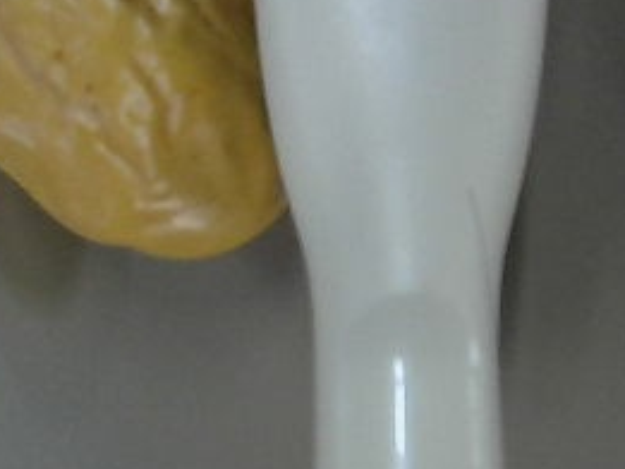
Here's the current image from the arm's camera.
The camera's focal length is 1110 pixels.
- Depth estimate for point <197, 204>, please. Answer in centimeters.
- That's 18.8 cm.
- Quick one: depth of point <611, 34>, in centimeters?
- The depth is 20.0 cm.
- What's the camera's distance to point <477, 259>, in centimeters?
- Point <477, 259> sits about 13.6 cm away.
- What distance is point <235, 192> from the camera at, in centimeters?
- 18.8 cm, roughly.
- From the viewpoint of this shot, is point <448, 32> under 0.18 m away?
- yes
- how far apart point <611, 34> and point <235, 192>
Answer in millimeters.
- Approximately 73 mm.
